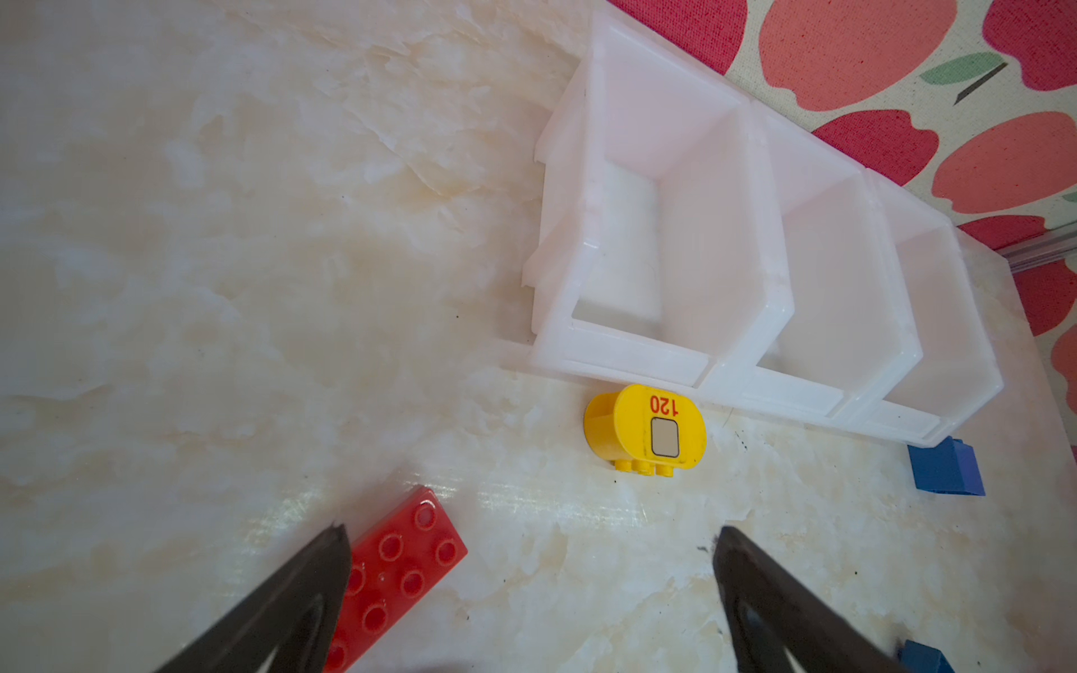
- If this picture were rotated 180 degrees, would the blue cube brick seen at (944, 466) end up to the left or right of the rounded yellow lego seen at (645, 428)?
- left
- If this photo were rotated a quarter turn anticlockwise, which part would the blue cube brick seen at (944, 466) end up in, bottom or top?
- top
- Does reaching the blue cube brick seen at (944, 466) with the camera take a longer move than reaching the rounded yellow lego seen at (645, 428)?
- yes
